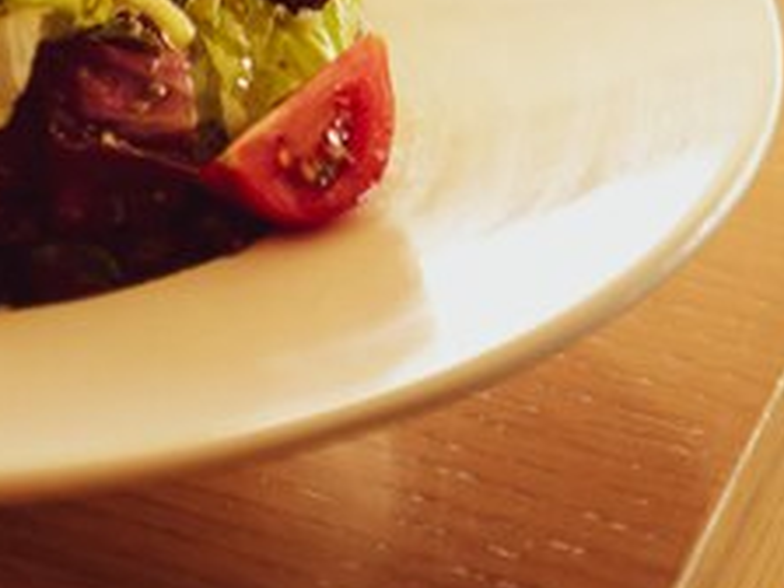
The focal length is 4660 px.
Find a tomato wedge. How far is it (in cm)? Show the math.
Location: (313, 145)
Endpoints: (246, 208), (386, 75)
Span in pixels = √((386 - 246)² + (208 - 75)²) = 193 px
Actual span ≈ 3.5 cm
Depth = focal length · actual span / span in pixels = 4660 · 3.5 / 193 = 84.5 cm
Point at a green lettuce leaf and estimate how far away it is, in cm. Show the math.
Location: (264, 43)
Endpoints: (201, 68), (358, 8)
Span in pixels = √((358 - 201)² + (68 - 8)²) = 168 px
Actual span ≈ 3.3 cm
Depth = focal length · actual span / span in pixels = 4660 · 3.3 / 168 = 91.5 cm
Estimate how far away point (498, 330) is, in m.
0.796
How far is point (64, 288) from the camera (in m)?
0.837
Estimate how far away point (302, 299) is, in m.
0.818
